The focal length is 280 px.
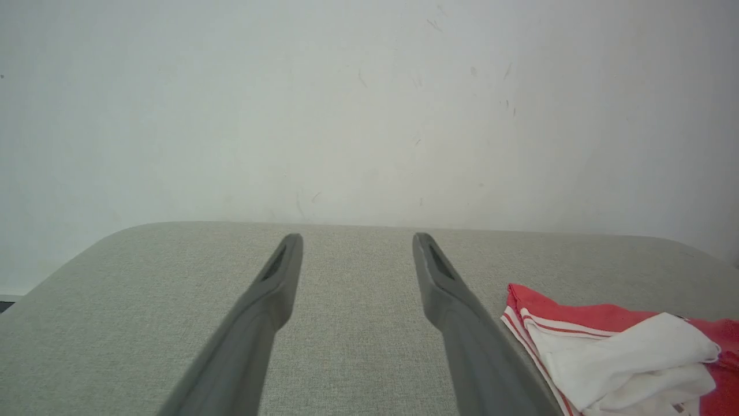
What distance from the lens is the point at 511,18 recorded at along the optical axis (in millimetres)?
468

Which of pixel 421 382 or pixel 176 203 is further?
pixel 176 203

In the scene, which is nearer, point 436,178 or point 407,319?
point 407,319

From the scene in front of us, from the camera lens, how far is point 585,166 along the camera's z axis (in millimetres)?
593

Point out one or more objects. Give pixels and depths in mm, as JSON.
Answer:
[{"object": "garment", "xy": [623, 352], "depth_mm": 216}]

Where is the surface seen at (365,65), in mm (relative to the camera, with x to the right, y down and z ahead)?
(-4, -233, 489)

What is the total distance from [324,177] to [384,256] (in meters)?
0.253

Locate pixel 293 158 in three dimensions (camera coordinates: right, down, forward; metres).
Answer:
(-0.145, -0.082, 0.557)

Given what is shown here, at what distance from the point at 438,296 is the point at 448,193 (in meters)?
0.554

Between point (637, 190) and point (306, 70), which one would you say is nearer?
point (306, 70)

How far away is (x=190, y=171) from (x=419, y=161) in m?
0.455

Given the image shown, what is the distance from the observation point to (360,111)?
52.3cm

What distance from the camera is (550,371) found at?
0.725ft

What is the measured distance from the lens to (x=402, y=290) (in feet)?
1.046

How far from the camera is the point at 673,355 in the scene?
8.04 inches

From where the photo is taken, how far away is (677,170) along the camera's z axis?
608 millimetres

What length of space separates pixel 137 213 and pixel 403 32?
639mm

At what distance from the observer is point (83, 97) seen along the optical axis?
0.490m
